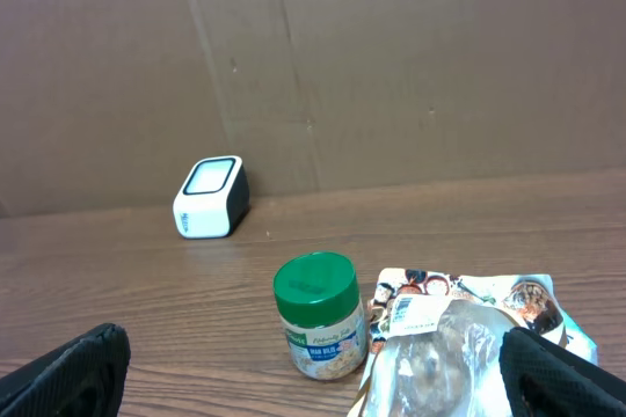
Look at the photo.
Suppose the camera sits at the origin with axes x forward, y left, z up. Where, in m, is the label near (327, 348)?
(0.283, -0.004, -0.107)
